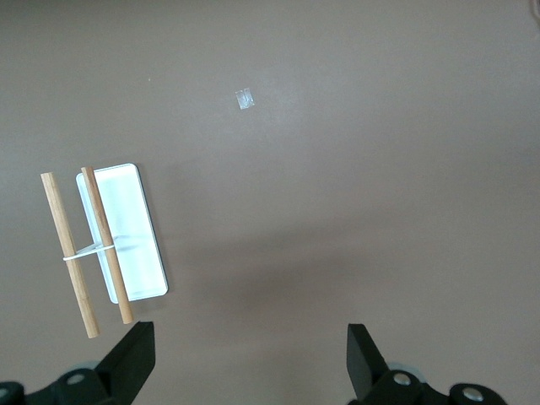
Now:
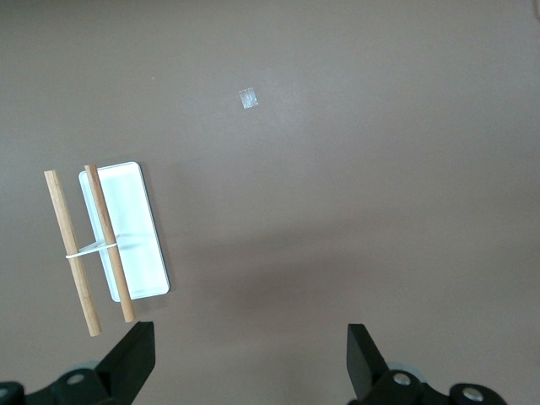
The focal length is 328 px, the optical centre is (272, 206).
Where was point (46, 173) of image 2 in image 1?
[43, 175]
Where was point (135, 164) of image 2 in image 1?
[132, 165]
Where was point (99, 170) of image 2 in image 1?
[96, 171]
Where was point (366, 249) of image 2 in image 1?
[364, 248]
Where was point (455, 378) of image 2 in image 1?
[455, 378]
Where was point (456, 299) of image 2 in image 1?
[455, 298]
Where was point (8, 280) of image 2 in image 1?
[7, 283]
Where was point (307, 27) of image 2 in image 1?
[303, 27]
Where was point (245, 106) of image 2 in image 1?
[242, 107]
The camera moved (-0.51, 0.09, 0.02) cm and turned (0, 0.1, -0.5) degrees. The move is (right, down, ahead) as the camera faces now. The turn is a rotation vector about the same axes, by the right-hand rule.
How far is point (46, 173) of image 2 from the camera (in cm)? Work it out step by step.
Match in image 1: (43, 175)
Lens distortion: small
Without the rotation = (43, 175) rotated by (0, -0.1, 0.5) degrees = (42, 173)
Parallax in x = 42 - 46 = -4 px, too small to triangulate
Depth ≈ 42.8 cm
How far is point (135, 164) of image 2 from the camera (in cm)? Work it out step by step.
Match in image 1: (132, 165)
Lens distortion: small
Without the rotation = (132, 165) rotated by (0, -0.1, 0.5) degrees = (132, 164)
Parallax in x = 132 - 135 = -3 px, too small to triangulate
Depth ≈ 54.9 cm
